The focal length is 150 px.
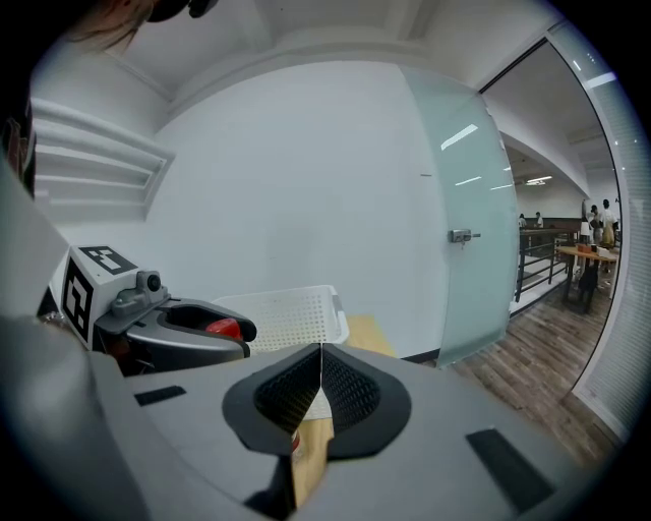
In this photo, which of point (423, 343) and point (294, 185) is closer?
point (294, 185)

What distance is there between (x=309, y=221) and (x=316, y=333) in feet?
2.037

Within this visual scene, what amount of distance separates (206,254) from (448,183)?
166.2 centimetres

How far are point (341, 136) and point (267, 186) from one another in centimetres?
53.9

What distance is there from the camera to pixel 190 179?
831mm

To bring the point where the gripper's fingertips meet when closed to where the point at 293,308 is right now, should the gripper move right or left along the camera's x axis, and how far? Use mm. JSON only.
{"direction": "left", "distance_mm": 82}

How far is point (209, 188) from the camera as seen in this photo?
0.841 metres

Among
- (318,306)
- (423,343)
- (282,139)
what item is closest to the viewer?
(318,306)

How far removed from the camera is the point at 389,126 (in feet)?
2.417

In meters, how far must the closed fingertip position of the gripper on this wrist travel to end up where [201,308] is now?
0.128

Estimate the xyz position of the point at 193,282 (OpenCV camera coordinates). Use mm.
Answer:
(-994, 145, 960)

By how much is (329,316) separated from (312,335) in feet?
0.268

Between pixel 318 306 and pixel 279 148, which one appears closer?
pixel 318 306

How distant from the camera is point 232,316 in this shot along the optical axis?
0.141 metres

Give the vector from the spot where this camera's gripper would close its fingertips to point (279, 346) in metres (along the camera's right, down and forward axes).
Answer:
(-0.134, 0.208, 0.331)

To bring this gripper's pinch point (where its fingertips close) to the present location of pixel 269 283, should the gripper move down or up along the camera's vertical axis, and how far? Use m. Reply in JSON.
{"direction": "down", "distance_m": 0.074}

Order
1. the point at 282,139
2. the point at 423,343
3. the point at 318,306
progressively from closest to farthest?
the point at 318,306 < the point at 282,139 < the point at 423,343

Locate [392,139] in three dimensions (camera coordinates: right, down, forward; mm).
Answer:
(419, -764, 754)

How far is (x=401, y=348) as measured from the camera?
3.251 feet

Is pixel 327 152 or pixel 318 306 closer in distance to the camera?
pixel 318 306

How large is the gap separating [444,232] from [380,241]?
17.67 inches

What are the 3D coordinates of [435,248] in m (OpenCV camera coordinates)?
(0.717, -0.094, 0.860)

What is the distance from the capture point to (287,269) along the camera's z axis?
0.913 meters

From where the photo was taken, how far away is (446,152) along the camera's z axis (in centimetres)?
70.8

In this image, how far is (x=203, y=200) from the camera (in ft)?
2.808

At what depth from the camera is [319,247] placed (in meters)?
0.884

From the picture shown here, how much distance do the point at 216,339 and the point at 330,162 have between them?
0.959 meters
